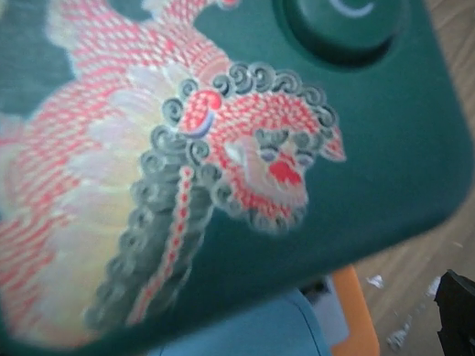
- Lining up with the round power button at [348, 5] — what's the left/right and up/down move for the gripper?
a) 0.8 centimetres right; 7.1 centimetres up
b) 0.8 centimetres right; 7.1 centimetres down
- a
